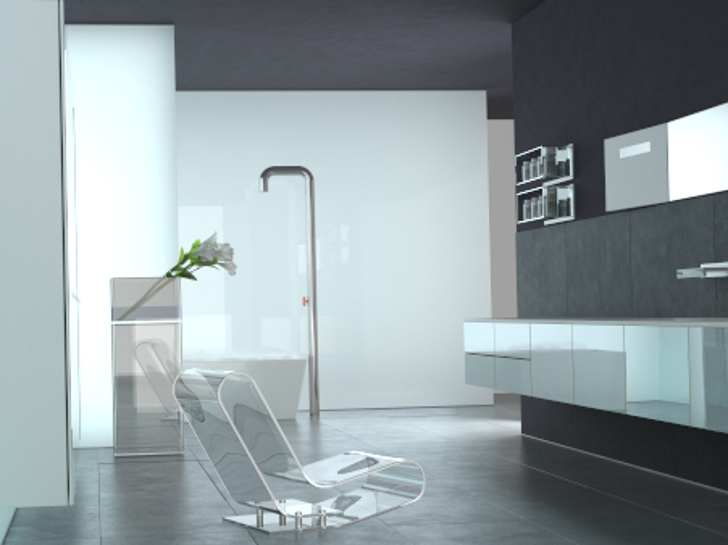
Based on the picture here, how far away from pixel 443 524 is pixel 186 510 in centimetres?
165

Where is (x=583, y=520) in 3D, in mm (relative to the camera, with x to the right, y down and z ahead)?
(1204, 1365, 7959)

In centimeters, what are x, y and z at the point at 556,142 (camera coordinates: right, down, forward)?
(161, -109, 1216)

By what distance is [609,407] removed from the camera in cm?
891

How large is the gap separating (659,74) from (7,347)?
5.51m

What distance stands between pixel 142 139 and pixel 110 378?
7.05 feet

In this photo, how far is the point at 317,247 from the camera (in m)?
16.8

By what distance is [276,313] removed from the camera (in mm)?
16728

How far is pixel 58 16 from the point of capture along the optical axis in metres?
6.29

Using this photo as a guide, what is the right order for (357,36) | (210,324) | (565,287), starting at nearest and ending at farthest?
(565,287) → (357,36) → (210,324)

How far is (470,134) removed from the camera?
17.2 m

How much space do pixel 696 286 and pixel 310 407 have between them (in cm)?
732

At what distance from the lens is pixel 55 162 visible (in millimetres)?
6192

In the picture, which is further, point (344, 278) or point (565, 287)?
point (344, 278)

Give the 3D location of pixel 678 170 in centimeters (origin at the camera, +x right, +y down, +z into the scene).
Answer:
(207, -67, 958)

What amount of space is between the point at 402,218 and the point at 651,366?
353 inches

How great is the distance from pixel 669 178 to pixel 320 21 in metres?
4.33

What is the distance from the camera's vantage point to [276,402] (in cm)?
1551

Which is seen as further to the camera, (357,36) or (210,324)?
(210,324)

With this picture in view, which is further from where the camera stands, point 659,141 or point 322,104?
point 322,104

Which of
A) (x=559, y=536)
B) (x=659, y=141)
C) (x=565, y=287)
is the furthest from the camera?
(x=565, y=287)

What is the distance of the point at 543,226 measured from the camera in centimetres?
1254

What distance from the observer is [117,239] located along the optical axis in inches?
497
